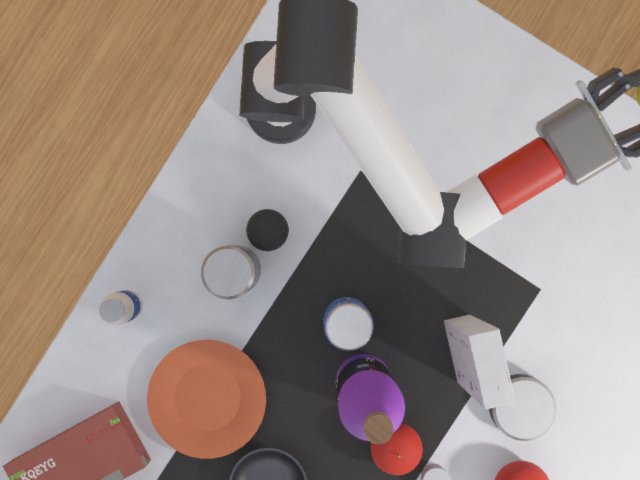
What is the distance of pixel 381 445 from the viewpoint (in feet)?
3.679

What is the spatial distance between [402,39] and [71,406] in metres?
0.673

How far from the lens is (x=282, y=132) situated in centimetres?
114.3

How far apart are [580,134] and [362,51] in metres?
0.385

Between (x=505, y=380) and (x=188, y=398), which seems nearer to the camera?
(x=505, y=380)

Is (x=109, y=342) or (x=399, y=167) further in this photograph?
(x=109, y=342)

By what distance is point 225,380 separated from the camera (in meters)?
1.172

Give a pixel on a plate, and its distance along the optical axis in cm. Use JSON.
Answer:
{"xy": [206, 399], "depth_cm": 117.2}

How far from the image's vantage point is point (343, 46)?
76.8cm

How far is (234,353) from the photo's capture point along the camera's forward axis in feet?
3.814

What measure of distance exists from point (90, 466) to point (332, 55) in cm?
67.0

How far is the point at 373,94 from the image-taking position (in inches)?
32.13

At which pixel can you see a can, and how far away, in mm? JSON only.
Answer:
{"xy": [527, 410], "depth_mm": 1141}

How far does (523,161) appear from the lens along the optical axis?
905mm

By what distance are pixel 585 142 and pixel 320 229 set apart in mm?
403

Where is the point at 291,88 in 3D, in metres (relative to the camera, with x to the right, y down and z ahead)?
(-0.026, -0.138, 0.788)

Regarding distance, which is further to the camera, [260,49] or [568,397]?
[568,397]

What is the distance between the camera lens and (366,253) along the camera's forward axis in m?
1.177

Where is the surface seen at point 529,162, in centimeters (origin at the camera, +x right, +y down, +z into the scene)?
(21.9, -8.1, 90.2)
